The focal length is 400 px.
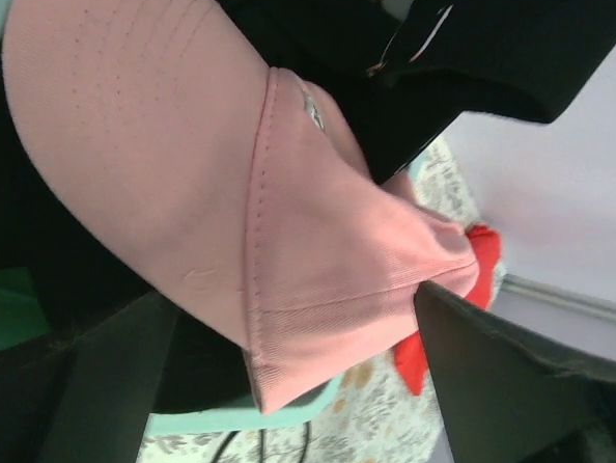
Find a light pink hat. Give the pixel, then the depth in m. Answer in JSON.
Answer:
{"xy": [325, 244], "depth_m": 0.147}

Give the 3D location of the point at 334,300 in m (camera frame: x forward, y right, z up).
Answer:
(0.149, 0.010, -0.025)

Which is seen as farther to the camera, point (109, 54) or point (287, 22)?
point (287, 22)

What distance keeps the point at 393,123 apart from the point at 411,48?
0.099ft

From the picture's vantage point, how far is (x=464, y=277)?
192mm

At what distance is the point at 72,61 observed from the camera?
114 mm

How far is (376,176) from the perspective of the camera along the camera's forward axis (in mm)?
181

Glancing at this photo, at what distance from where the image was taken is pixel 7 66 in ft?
0.352

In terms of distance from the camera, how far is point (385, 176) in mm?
178

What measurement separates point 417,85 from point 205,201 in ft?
0.333

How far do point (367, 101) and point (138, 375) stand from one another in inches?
5.65

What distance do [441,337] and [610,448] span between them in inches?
2.63

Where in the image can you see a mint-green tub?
[282, 415]

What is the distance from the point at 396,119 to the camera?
0.576 feet

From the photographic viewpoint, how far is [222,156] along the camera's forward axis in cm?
13.5

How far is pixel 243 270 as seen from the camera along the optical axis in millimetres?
134

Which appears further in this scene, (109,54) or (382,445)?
(382,445)

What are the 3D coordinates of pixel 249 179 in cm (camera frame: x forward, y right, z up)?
(13.8, -2.0, 1.8)

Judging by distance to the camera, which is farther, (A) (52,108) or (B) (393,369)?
(B) (393,369)
